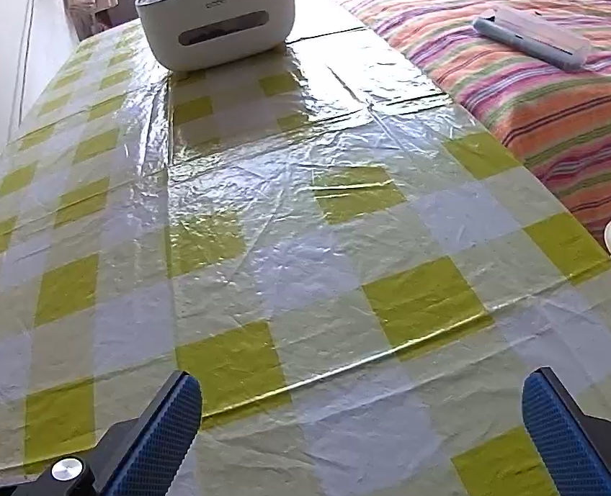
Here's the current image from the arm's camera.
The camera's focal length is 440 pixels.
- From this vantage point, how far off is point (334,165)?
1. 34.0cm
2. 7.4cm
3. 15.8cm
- 1
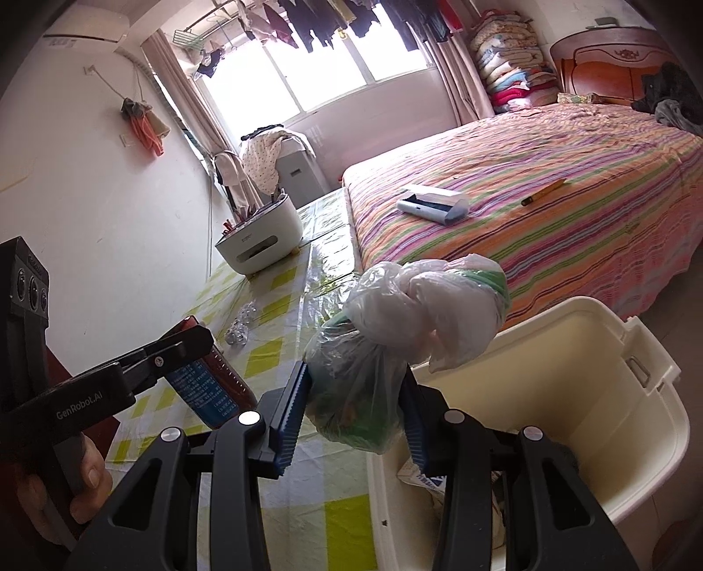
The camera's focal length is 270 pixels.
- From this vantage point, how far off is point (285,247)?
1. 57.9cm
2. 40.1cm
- 1
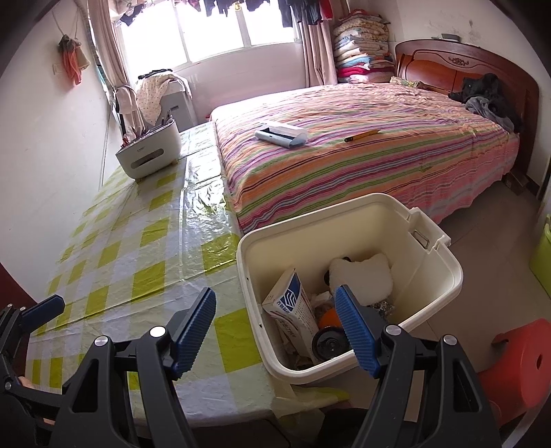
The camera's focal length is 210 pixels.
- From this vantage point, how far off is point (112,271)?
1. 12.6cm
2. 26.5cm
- 2
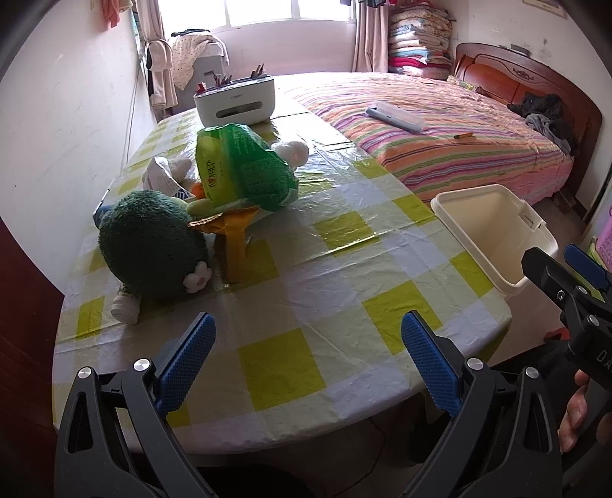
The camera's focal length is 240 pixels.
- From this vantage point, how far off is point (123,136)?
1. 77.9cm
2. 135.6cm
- 1
